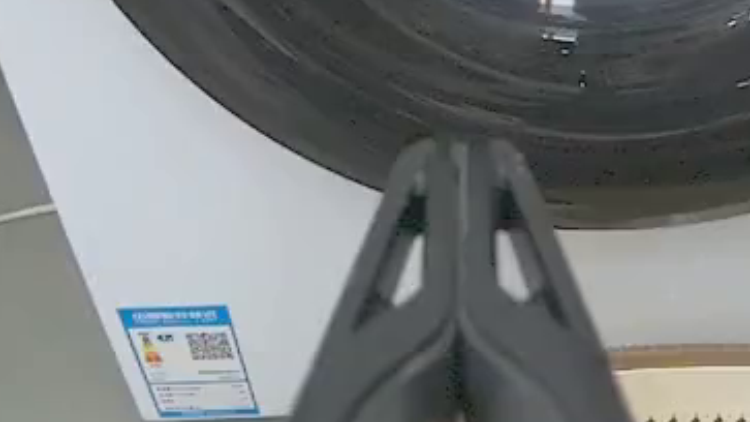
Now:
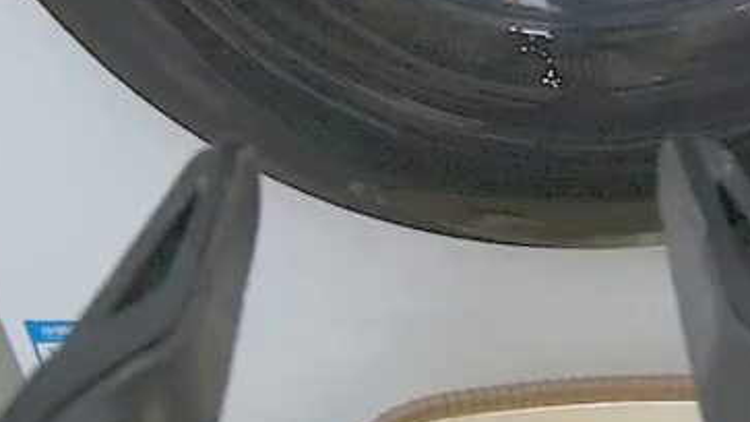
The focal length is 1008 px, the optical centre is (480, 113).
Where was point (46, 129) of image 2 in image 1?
[137, 136]
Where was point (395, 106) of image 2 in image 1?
[443, 108]
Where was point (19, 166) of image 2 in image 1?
[113, 170]
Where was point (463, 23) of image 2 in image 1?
[500, 32]
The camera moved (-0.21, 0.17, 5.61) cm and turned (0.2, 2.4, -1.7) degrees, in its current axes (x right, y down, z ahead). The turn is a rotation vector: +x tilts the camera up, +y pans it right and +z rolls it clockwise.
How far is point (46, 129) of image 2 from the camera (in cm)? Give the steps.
Match in image 1: (137, 136)
Lens distortion: small
With the camera's turn undone = (137, 136) rotated by (-0.2, -2.4, 1.7) degrees = (89, 129)
Shift in x = 89 − 46 = 43 px
Pixels from centre = 89 − 480 = -391 px
Depth = (focal length × move right − pixels from centre × move ahead) / shift = (1008 × (-0.21) − (-391) × 5.61) / 43 = (-211.68 − (-2193.51)) / 43 = 1981.83 / 43 = 46.1 cm
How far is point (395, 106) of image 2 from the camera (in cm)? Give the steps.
Match in image 1: (443, 108)
Lens distortion: small
With the camera's turn undone = (443, 108) rotated by (-0.2, -2.4, 1.7) degrees = (401, 110)
Shift in x = 401 − 395 = 6 px, too small to triangulate
Depth ≈ 42.2 cm
